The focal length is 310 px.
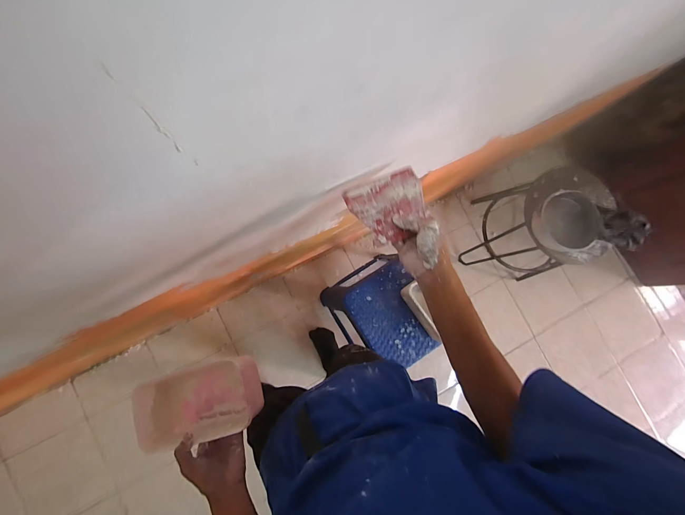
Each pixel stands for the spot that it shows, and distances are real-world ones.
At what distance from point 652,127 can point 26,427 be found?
2.48 m

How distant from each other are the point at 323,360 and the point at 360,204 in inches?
36.13

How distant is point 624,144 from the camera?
47.93 inches

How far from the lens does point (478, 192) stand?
1.42 metres

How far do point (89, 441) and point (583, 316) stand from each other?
2.13m

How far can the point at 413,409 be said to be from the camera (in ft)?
1.40

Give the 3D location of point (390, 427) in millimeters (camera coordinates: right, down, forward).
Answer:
(61, 213, 387)

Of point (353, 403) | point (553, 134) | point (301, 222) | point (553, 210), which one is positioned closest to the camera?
point (353, 403)

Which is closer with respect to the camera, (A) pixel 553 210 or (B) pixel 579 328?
(A) pixel 553 210

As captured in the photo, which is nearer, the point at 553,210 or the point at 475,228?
the point at 553,210

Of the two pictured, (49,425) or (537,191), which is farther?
(49,425)

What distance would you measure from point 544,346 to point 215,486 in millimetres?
1487

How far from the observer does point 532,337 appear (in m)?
1.41

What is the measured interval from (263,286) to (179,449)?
84.5 cm

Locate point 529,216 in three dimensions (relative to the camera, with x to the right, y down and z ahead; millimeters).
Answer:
(594, -130, 977)

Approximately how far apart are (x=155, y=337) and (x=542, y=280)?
167.3cm

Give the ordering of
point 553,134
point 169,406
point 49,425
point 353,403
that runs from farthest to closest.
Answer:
point 553,134
point 49,425
point 169,406
point 353,403

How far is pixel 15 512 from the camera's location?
43.89 inches

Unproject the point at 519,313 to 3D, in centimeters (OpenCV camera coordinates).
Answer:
(81.0, 25.4, 140.3)

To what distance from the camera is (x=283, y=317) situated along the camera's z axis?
127.7 centimetres

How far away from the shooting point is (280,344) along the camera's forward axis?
125.8 cm

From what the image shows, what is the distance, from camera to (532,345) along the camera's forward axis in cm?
141.0

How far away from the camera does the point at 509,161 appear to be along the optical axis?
1523 millimetres
